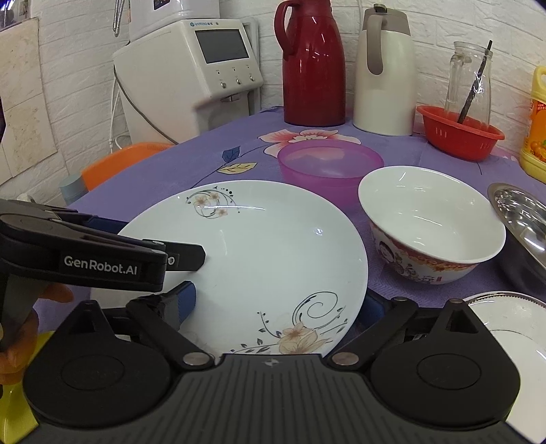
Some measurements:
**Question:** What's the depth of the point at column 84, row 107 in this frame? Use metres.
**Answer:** 0.659 metres

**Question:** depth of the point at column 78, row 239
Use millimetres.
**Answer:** 78 millimetres

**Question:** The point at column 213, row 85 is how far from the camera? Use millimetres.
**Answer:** 520 millimetres

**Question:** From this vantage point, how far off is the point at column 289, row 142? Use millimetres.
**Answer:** 390 millimetres

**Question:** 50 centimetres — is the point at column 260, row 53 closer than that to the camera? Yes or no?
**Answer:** no

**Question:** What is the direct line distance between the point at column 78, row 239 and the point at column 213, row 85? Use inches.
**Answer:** 21.7 inches

